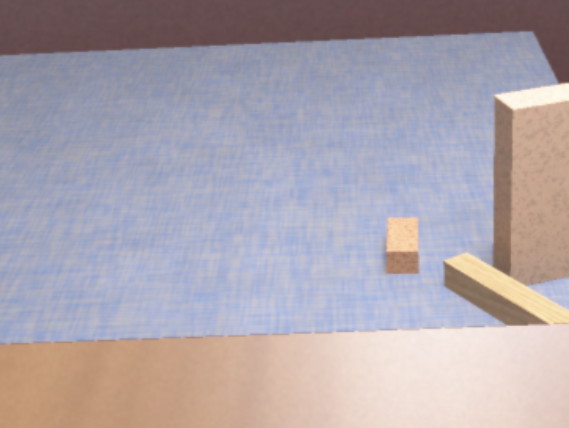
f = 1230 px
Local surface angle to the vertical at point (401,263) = 0 degrees
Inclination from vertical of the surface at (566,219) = 0 degrees
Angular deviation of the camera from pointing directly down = 65 degrees
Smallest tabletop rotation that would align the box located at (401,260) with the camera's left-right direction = 85 degrees
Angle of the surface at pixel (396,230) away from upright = 89 degrees
